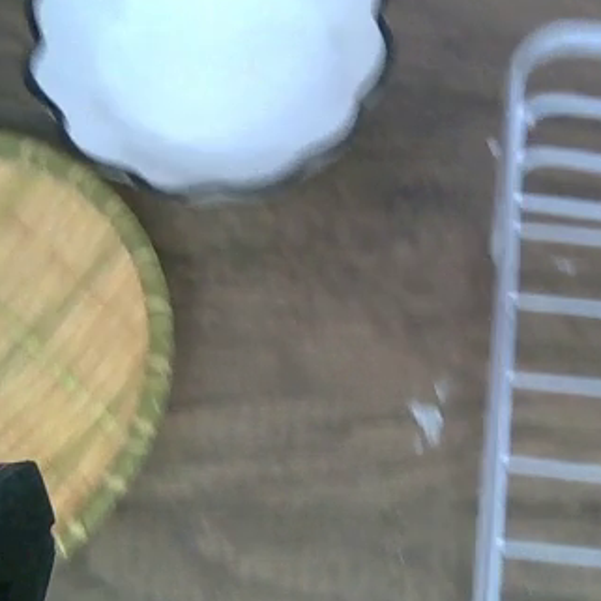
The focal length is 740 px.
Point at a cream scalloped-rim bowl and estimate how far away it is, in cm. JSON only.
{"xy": [210, 57], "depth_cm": 31.6}
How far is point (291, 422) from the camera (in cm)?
28.4
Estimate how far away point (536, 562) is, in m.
0.28
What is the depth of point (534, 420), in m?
0.29
